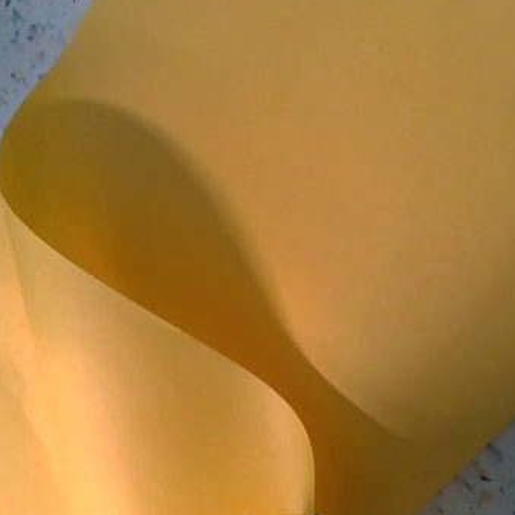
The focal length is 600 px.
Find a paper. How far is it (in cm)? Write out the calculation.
Location: (309, 213)
Opposite edges: (75, 38), (476, 450)
Apparent size = √((476 - 75)² + (450 - 38)²) = 575 px
True size ≈ 9.5 cm
Depth = focal length × true size / apparent size = 600 × 9.5 / 575 = 9.9 cm
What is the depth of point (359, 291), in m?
0.09
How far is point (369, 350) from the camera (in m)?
0.09
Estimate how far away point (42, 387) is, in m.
0.12
